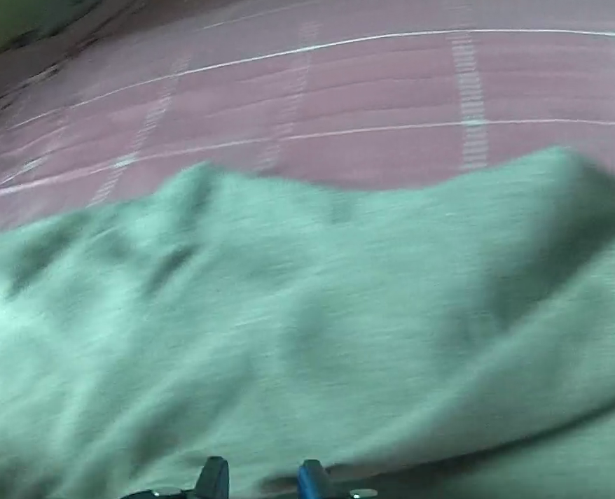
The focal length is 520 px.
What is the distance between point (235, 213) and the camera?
1.147 feet

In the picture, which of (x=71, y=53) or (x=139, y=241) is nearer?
(x=139, y=241)

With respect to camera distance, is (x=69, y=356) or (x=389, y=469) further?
(x=69, y=356)

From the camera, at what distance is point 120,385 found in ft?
0.883

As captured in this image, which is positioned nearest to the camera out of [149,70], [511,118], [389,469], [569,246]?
[389,469]

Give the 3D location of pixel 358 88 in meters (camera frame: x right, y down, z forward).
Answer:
(0.048, -0.152, 0.472)

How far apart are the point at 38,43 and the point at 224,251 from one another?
1.023m

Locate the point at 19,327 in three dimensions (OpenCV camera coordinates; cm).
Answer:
(-21.0, 5.1, 33.8)

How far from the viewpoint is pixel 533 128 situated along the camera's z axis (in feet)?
1.197

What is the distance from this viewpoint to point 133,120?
566mm

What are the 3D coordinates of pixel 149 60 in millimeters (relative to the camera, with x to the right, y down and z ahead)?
(-226, -290, 718)

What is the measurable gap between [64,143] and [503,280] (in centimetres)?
54.3

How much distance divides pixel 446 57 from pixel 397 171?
7.90 inches

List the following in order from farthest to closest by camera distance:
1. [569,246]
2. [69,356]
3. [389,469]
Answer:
[69,356] → [569,246] → [389,469]

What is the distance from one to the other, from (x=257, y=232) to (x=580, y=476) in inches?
9.18

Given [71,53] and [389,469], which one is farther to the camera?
[71,53]

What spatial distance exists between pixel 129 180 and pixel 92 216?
0.207 ft

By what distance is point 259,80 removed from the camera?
1.778 ft

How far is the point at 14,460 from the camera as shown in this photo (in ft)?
0.827

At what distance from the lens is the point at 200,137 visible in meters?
0.481

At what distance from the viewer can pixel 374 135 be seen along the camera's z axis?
40.5cm

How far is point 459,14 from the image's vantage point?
56.6 centimetres

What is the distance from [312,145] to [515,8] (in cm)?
35.8
